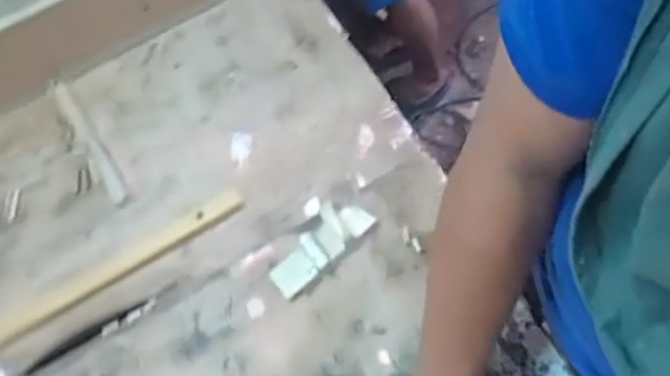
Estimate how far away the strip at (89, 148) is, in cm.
79.1
